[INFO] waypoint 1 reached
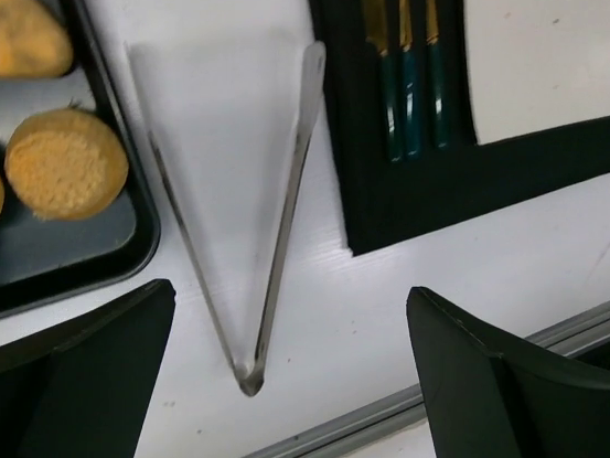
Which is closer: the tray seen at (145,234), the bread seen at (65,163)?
bread
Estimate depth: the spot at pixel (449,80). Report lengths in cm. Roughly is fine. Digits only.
34
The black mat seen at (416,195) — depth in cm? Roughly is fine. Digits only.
36
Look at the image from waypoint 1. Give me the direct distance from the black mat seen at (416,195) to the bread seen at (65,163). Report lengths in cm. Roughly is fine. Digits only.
26
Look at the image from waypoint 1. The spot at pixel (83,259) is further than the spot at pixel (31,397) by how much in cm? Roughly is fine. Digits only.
22
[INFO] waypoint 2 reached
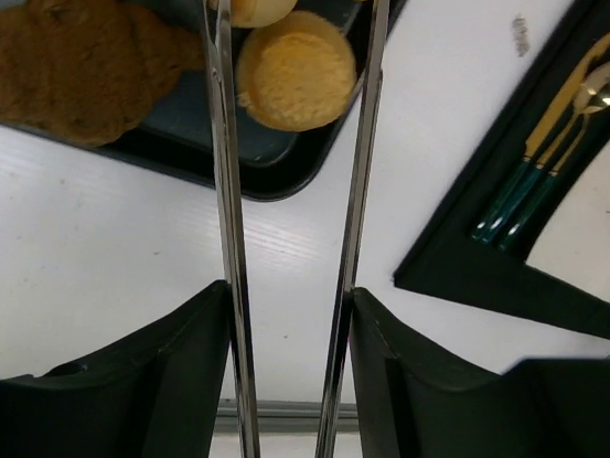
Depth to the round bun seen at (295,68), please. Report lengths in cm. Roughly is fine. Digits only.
23
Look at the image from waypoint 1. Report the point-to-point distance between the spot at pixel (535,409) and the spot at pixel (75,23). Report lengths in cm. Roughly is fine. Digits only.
29
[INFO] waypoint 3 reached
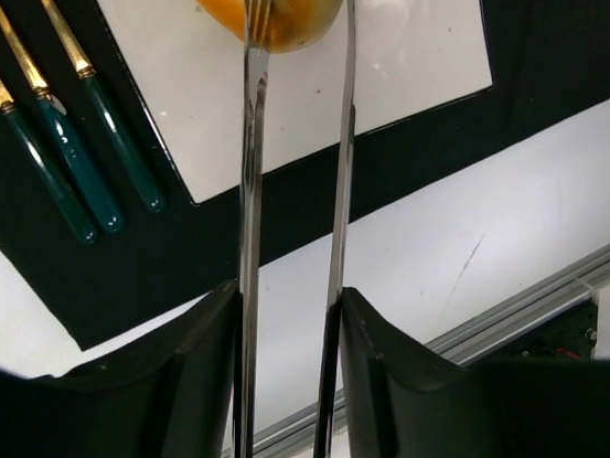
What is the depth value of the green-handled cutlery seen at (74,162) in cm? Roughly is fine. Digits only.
24
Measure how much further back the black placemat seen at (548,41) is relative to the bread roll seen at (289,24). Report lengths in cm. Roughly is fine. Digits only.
11
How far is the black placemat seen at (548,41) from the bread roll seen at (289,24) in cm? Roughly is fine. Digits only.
21
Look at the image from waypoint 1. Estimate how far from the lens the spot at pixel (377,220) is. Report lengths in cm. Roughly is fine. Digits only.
36
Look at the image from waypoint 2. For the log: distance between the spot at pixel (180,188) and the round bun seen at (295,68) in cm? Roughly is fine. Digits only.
11
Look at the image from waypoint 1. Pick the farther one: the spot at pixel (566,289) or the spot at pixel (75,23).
spot at pixel (566,289)
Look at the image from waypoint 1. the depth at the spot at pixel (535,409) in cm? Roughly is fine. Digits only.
6
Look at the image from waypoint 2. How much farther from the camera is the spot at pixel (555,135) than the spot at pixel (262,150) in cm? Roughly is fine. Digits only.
8
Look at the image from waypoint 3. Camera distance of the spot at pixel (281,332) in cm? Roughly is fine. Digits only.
35
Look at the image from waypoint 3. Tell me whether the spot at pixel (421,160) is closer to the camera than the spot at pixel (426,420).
No
